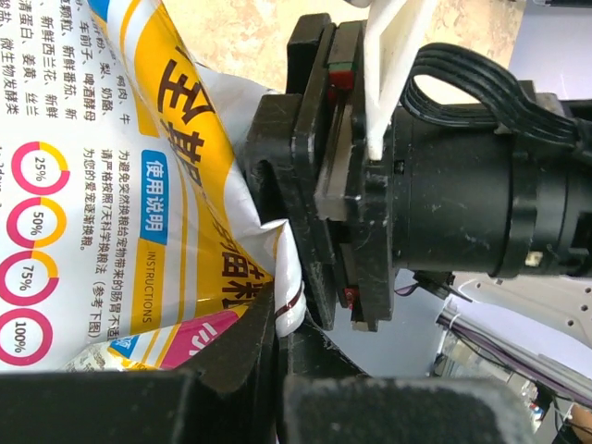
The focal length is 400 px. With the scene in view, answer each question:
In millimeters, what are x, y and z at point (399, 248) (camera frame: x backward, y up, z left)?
(-122, -8, -32)

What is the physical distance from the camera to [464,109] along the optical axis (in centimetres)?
11.5

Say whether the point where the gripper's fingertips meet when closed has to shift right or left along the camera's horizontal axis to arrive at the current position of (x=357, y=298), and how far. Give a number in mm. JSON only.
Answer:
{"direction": "right", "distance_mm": 27}

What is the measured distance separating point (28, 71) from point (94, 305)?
0.101 meters

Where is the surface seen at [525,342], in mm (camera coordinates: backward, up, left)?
(-780, -243, -462)

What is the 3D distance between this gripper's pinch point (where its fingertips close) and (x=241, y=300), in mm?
24

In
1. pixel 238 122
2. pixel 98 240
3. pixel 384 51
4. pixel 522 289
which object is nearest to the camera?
pixel 384 51

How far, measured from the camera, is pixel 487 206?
11.1cm

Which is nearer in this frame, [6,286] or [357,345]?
[6,286]

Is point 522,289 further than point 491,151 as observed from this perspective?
Yes

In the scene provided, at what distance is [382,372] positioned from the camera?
2.592ft

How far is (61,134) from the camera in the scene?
0.166 meters

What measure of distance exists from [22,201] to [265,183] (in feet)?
0.385

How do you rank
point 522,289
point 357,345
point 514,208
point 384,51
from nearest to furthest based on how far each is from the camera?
point 384,51, point 514,208, point 522,289, point 357,345

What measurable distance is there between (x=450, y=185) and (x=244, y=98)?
3.33 inches

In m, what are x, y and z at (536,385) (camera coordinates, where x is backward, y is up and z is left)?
(-0.764, -0.323, -0.477)

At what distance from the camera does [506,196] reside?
10.9cm

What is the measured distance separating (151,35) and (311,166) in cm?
7.0

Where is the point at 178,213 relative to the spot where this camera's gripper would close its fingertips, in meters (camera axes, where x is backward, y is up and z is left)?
(-0.024, 0.029, 0.046)

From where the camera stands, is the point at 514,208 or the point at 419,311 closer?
the point at 514,208

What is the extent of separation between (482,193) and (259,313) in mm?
71

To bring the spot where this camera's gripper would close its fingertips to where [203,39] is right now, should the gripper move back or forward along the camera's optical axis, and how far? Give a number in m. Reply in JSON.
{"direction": "forward", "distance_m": 0.179}

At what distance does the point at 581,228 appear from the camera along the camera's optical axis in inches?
4.28

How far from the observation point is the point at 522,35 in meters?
0.680

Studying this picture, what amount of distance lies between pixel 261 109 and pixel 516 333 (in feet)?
2.842

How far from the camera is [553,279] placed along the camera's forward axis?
393 millimetres

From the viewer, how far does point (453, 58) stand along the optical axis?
105 mm
